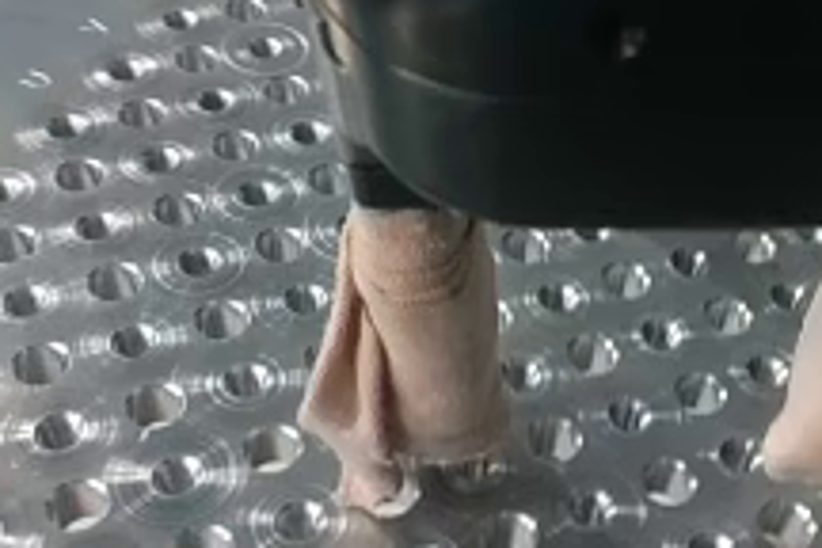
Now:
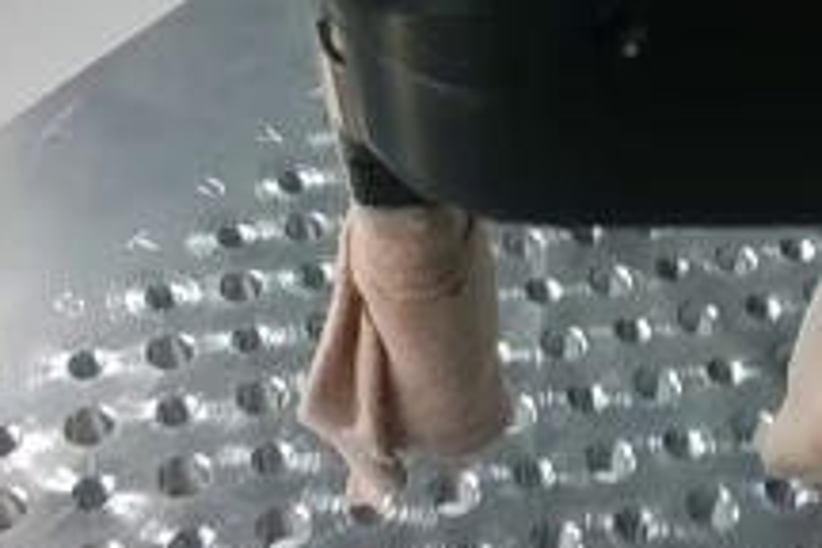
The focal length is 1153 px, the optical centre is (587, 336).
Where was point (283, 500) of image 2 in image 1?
[148, 379]
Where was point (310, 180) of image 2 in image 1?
[141, 67]
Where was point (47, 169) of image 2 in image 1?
out of view
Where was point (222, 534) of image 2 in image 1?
[85, 417]
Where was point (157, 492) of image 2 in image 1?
[10, 382]
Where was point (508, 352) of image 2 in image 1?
hidden
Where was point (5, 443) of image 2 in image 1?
out of view
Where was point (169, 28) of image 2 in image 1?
out of view
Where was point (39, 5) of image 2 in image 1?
out of view
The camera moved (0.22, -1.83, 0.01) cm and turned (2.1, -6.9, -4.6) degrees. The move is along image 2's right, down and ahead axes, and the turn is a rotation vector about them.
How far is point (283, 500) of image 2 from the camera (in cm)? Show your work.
In image 1: (148, 379)
Lens distortion: small
With the camera's turn undone = (148, 379) rotated by (-2.1, 6.9, 4.6) degrees = (296, 390)
Shift in y = 390 - 500 = -110 px
Pixels from centre = 390 - 336 = 54 px
Depth = (focal length * move down - pixels from centre * move ahead) / shift = (1153 * (-1.83) - 54 * 0.01) / (-110) = (-2109.99 - 0.54) / (-110) = -2110.53 / (-110) = 19.2 cm
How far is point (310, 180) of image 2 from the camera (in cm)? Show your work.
In image 1: (141, 67)
Lens distortion: small
With the camera's turn undone = (141, 67) rotated by (-2.1, 6.9, 4.6) degrees = (317, 92)
Shift in y = 92 - 180 = -88 px
Pixels from centre = 92 - 336 = -244 px
Depth = (focal length * move down - pixels from centre * move ahead) / shift = (1153 * (-1.83) - (-244) * 0.01) / (-88) = (-2109.99 - (-2.44)) / (-88) = -2107.55 / (-88) = 23.9 cm
